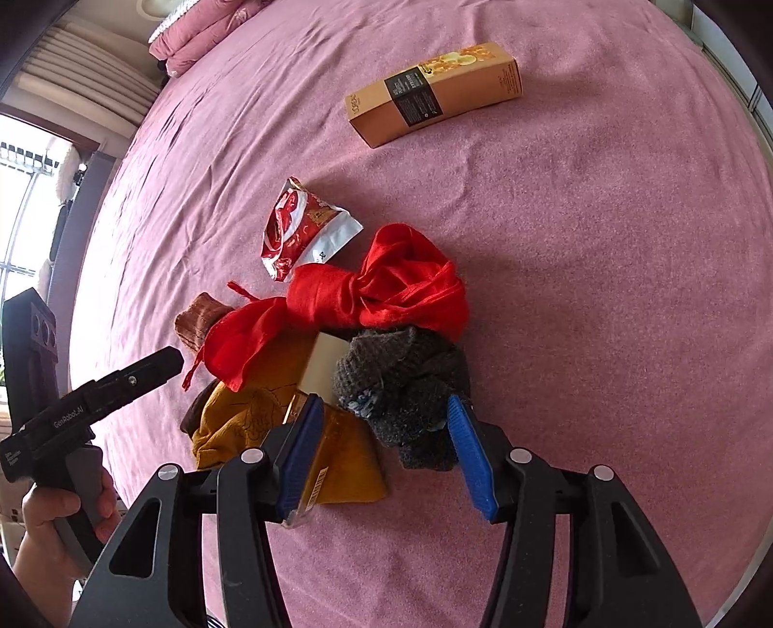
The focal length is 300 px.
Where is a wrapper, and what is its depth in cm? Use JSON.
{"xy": [302, 227], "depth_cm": 17.7}
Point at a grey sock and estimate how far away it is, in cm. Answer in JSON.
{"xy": [406, 387], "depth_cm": 12.7}
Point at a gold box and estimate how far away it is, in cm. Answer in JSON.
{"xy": [435, 92], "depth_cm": 15.0}
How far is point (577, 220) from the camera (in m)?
0.134
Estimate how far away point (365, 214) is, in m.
0.191
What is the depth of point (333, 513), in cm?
16.8
